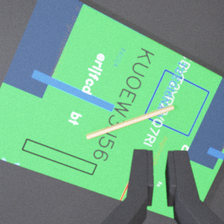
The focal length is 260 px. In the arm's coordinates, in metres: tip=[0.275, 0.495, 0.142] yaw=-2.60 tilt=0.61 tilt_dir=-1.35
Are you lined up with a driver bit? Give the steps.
Driver bit: pixel (129, 122)
Where the gripper would land if it went straight down: (125, 122)
Error right in the picture: about 0.004 m
Error up in the picture: about 0.000 m
Picture right, in the arm's axes = (cos(yaw), sin(yaw)) = (cos(-2.60), sin(-2.60)) = (-0.857, -0.516)
Picture up, in the arm's axes = (-sin(yaw), cos(yaw)) = (0.516, -0.857)
Move = error right * picture right + error up * picture up = 0.004 * (-0.857, -0.516) + 0.000 * (0.516, -0.857) = (-0.003, -0.002) m
Goal = tip + move = (0.275, 0.495) + (-0.003, -0.002) = (0.272, 0.493) m
Distance to move = sqrt((-0.003)^2 + (-0.002)^2) = 0.004 m
Lined up (within 0.02 m)? 0.004 < 0.02, so yes
